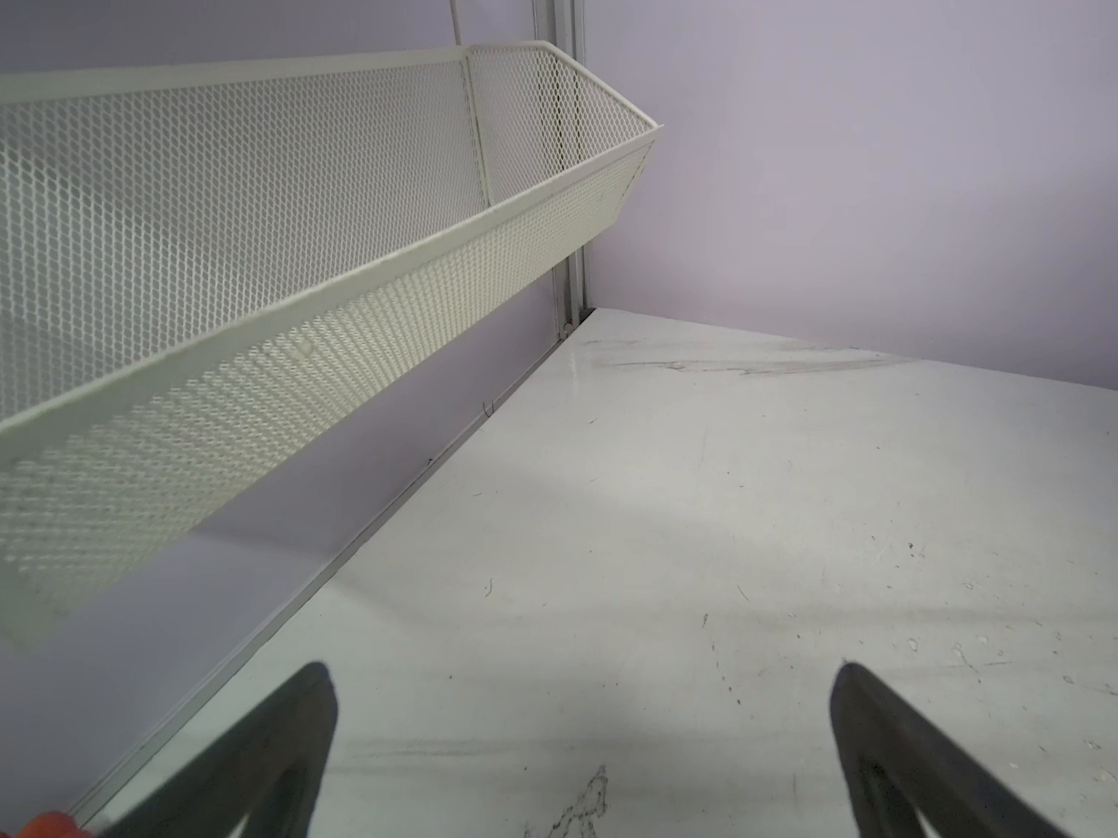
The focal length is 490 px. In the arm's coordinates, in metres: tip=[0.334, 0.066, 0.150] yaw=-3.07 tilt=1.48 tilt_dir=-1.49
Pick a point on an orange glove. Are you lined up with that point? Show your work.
Orange glove: pixel (49, 828)
Where the gripper would land if it went straight down: below the picture
Offset right in the picture ≈ -0.209 m
Offset up in the picture ≈ 0.030 m
Picture right, in the arm's axes = (cos(yaw), sin(yaw)) = (cos(-3.07), sin(-3.07)) = (-0.997, -0.072)
Picture up, in the arm's axes = (-sin(yaw), cos(yaw)) = (0.072, -0.997)
Move = offset right · picture right + offset up · picture up = -0.209 · (-0.997, -0.072) + 0.030 · (0.072, -0.997) = (0.211, -0.015) m
New position = tip + move = (0.334, 0.066) + (0.211, -0.015) = (0.545, 0.051) m
Distance to move = √(0.211² + (-0.015)²) = 0.212 m
Lined up (within 0.02 m)? 0.212 ≥ 0.02, so no
